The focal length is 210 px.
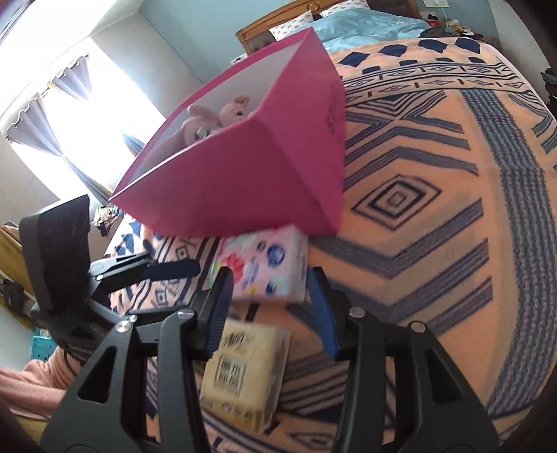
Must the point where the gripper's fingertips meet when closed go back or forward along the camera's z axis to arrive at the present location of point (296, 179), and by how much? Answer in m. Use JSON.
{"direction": "back", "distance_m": 0.020}

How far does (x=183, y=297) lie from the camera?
0.678ft

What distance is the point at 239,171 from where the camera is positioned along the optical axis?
115 millimetres

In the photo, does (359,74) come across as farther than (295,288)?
Yes

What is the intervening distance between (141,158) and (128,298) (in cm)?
22.7

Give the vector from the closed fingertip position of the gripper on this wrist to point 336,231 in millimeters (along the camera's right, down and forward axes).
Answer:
(47, -28, 20)

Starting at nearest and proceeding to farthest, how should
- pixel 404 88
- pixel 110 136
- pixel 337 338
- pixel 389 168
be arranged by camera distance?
pixel 337 338, pixel 389 168, pixel 404 88, pixel 110 136

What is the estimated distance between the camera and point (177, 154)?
11.4cm

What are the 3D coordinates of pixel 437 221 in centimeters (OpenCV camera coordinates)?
(11.1, 0.2, 10.9)

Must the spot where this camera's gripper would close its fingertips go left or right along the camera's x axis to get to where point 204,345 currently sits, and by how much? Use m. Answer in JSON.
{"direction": "left", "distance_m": 0.024}

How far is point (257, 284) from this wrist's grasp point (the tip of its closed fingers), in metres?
0.013

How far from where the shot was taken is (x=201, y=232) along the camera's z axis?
0.228m

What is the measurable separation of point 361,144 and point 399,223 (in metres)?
0.094

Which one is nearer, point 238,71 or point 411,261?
point 411,261

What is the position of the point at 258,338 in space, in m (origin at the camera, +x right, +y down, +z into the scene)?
(-0.007, 0.072, 0.115)

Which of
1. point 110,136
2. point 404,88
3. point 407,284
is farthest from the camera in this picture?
point 110,136

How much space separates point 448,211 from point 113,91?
9.331 ft

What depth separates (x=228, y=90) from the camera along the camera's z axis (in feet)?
0.999

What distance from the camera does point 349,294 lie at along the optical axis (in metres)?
0.123

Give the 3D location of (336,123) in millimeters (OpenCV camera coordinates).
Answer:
(62, -88, 178)

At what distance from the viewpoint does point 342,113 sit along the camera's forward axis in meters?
0.204

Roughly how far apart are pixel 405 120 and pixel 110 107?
2725mm

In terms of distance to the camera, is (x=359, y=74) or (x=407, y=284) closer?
(x=407, y=284)

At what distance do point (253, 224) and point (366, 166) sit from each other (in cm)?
10.8

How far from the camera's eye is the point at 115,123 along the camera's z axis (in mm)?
1795

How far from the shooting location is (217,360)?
0.385 feet

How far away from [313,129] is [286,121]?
36mm
